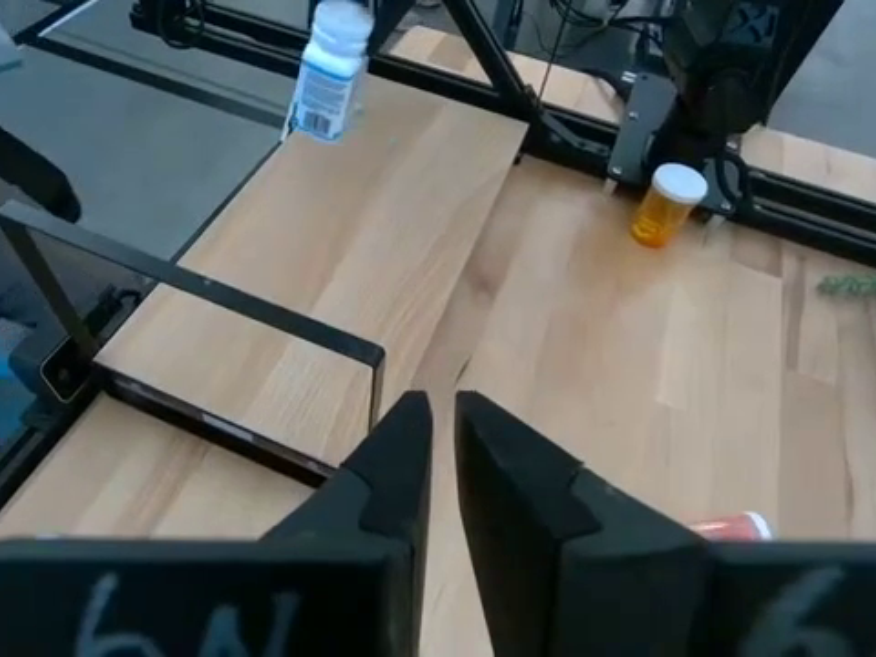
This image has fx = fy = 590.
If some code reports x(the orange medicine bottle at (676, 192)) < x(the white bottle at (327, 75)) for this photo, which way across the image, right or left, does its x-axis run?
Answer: left
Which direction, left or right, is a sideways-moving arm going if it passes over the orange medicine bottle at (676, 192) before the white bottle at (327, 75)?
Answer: left
